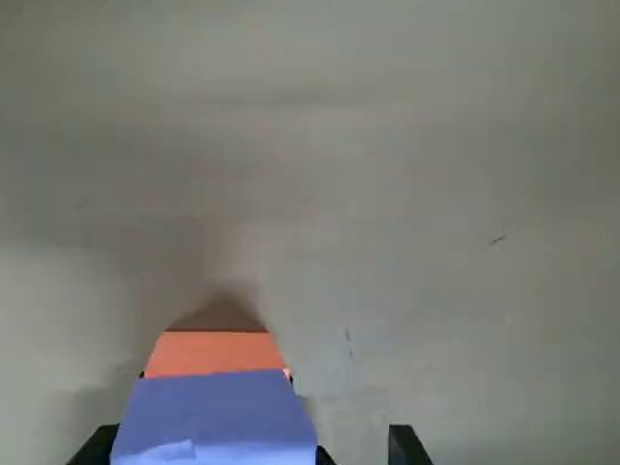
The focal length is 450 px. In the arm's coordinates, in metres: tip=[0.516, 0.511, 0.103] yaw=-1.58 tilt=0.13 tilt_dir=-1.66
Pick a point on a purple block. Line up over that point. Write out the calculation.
Purple block: pixel (215, 451)
Spot straight below the gripper: (259, 428)
Offset right in the image ≈ -0.014 m
Offset up in the image ≈ 0.013 m, ignoring height (the point only appears below the landing spot because of the viewpoint)
Image right, in the arm's axes = (cos(yaw), sin(yaw)) = (cos(-1.58), sin(-1.58)) = (-0.009, -1.000)
Image up, in the arm's axes = (-sin(yaw), cos(yaw)) = (1.000, -0.009)
Move = offset right × image right + offset up × image up = -0.014 × (-0.009, -1.000) + 0.013 × (1.000, -0.009) = (0.013, 0.014) m
New position = tip + move = (0.516, 0.511) + (0.013, 0.014) = (0.529, 0.525) m
Length of the move = √(0.013² + 0.014²) = 0.019 m
Lined up before the move (within 0.02 m)? 0.019 < 0.02, so yes
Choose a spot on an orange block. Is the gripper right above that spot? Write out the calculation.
Orange block: pixel (184, 353)
Spot straight below the gripper: (259, 428)
Offset right in the image ≈ -0.030 m
Offset up in the image ≈ 0.014 m
Image right, in the arm's axes = (cos(yaw), sin(yaw)) = (cos(-1.58), sin(-1.58)) = (-0.009, -1.000)
Image up, in the arm's axes = (-sin(yaw), cos(yaw)) = (1.000, -0.009)
Move = offset right × image right + offset up × image up = -0.030 × (-0.009, -1.000) + 0.014 × (1.000, -0.009) = (0.014, 0.030) m
New position = tip + move = (0.516, 0.511) + (0.014, 0.030) = (0.530, 0.541) m
Length of the move = √(0.014² + 0.030²) = 0.033 m
Lined up (within 0.02 m)? 0.033 ≥ 0.02, so no
